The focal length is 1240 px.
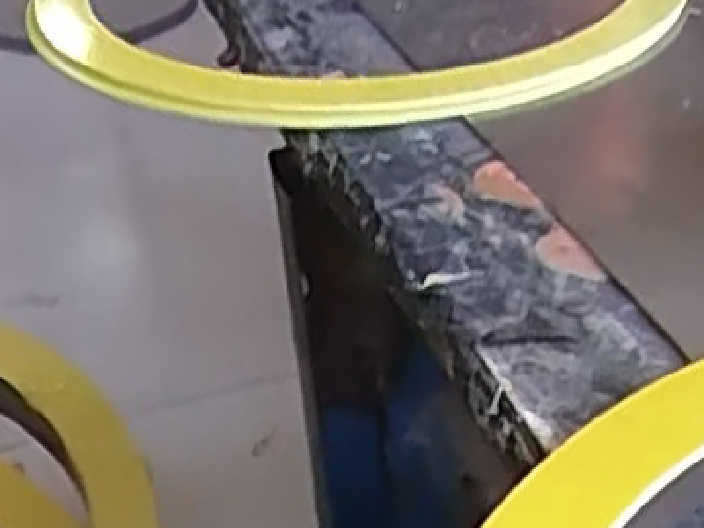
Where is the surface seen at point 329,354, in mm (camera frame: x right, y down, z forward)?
(-10, 39, 529)

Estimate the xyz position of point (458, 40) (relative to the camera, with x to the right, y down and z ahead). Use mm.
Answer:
(33, -70, 384)

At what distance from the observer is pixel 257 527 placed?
132.1 cm

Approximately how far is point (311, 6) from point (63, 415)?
2.314ft

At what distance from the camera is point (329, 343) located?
524mm

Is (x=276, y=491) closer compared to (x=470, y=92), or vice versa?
(x=470, y=92)

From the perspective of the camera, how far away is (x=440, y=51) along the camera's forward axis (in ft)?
1.250

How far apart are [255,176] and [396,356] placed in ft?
3.498

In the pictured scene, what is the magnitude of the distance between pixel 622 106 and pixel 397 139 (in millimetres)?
67

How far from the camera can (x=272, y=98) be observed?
353 mm

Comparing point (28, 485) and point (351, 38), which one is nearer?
point (351, 38)

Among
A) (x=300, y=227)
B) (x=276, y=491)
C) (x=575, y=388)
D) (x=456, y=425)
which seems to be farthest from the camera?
(x=276, y=491)

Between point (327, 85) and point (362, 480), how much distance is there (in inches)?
10.45

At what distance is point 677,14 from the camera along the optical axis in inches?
15.33

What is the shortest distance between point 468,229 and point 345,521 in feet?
1.044

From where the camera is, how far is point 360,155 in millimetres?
327

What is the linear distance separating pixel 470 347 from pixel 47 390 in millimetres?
852

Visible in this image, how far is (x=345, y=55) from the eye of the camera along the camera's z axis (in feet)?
1.272

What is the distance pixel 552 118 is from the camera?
0.349 meters

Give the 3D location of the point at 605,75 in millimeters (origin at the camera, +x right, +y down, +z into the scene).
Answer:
(74, -55, 359)

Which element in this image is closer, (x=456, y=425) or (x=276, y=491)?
(x=456, y=425)

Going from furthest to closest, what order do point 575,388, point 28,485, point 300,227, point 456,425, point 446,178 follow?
1. point 28,485
2. point 456,425
3. point 300,227
4. point 446,178
5. point 575,388

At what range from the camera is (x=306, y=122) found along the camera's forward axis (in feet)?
1.141
